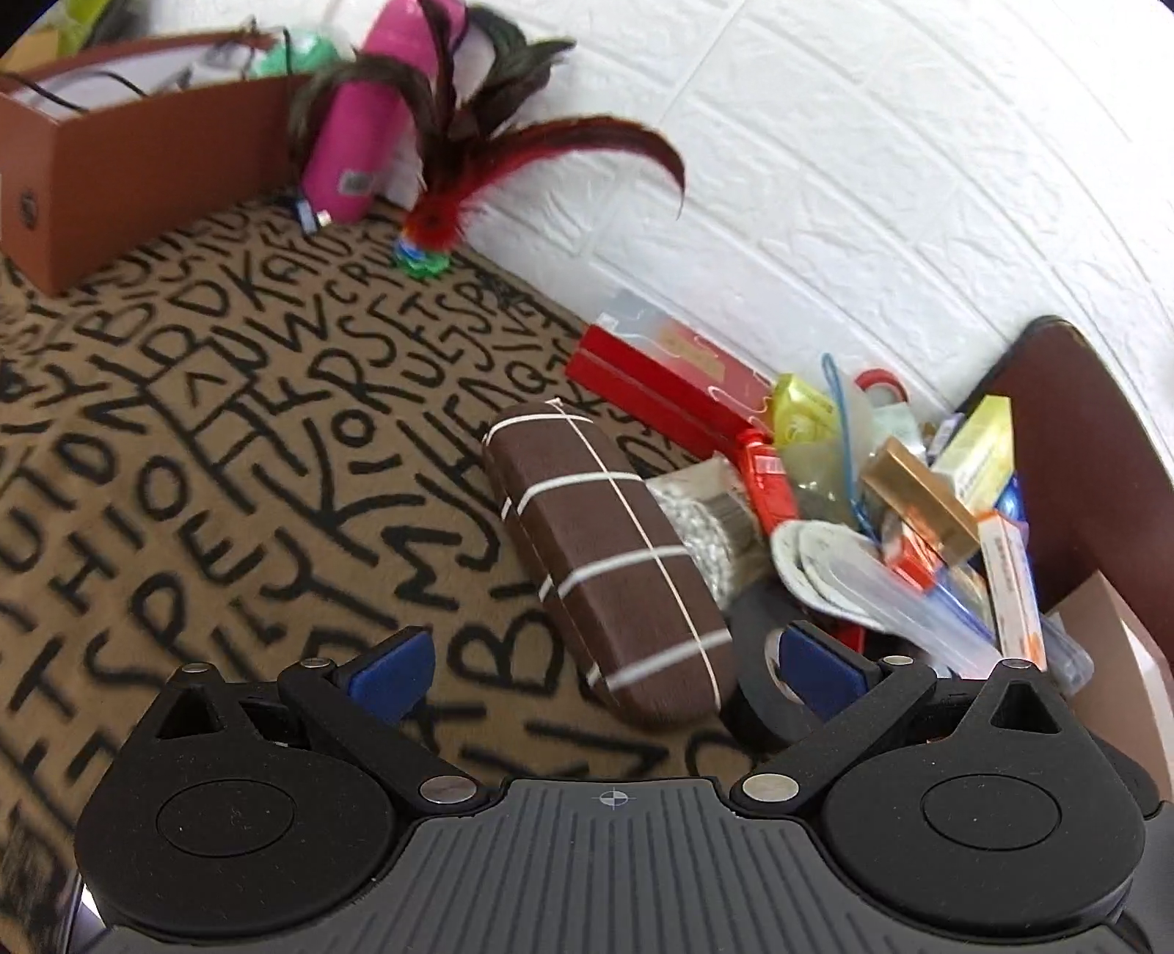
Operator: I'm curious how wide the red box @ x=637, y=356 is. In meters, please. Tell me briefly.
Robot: The width of the red box @ x=637, y=356 is 0.12 metres.
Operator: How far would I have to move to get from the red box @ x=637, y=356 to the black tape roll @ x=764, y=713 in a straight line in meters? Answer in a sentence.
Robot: distance from the red box @ x=637, y=356 to the black tape roll @ x=764, y=713 is roughly 0.22 metres
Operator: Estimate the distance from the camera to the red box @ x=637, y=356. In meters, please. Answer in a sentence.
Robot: The red box @ x=637, y=356 has a depth from the camera of 0.33 metres.
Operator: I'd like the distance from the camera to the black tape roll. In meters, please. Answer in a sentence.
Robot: Judging by eye, the black tape roll is 0.21 metres from the camera.
